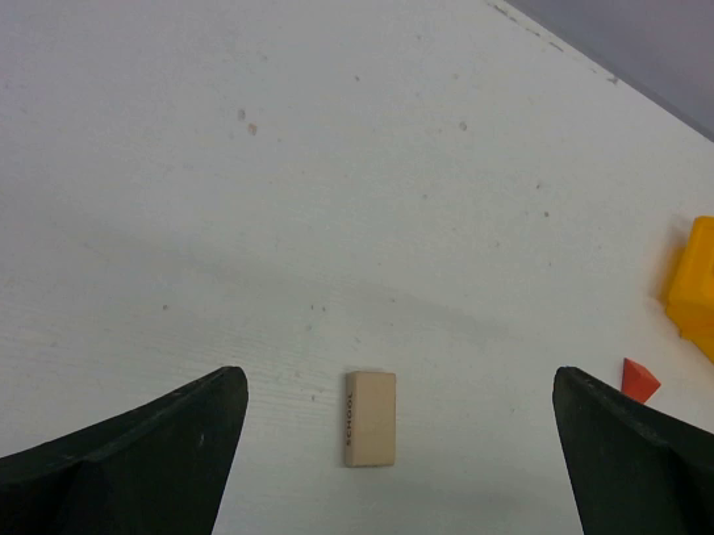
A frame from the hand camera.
(1) A box must be placed so both the tan block at <371, 391> and the red wedge block at <641, 384> are to its right in the image. Which one should it sit just beside, the tan block at <371, 391> or the red wedge block at <641, 384>?
Solution: The tan block
(2) For an arm entering from the right edge of the camera's view, which of the red wedge block at <641, 384> or the tan block at <371, 391> is first in line?
Solution: The red wedge block
